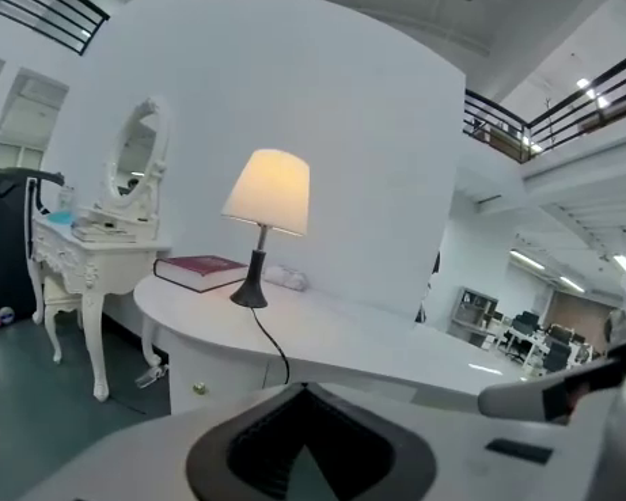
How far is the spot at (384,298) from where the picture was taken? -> Approximately 846 millimeters
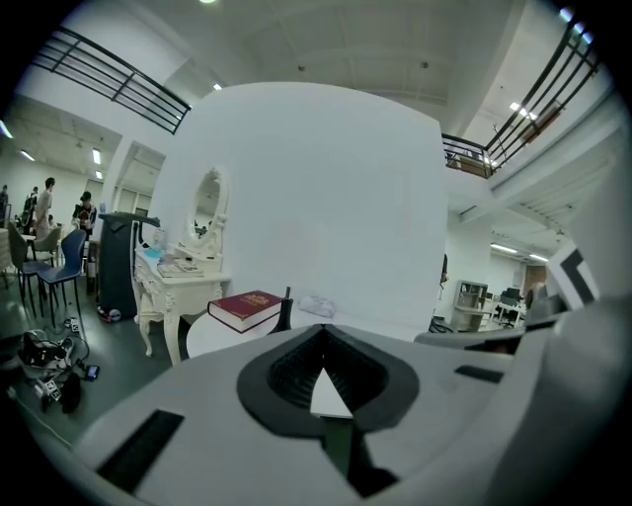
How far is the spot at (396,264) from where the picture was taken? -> Approximately 686 millimeters
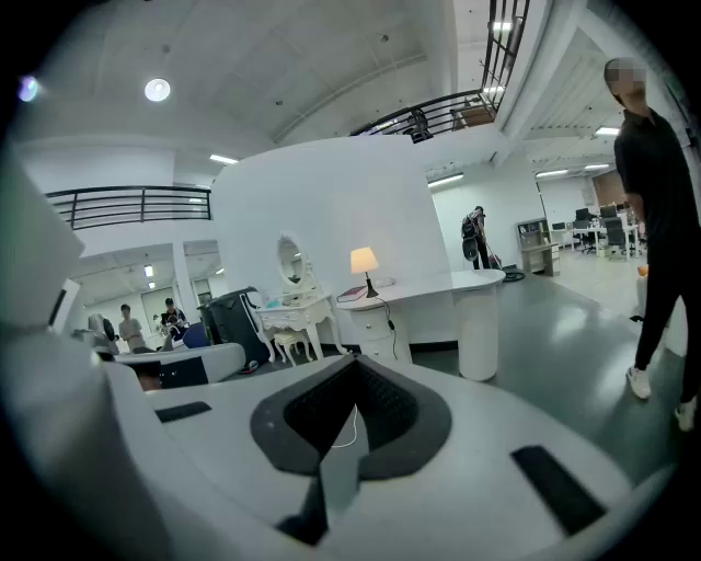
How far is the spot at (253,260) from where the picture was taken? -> Approximately 2440 millimeters
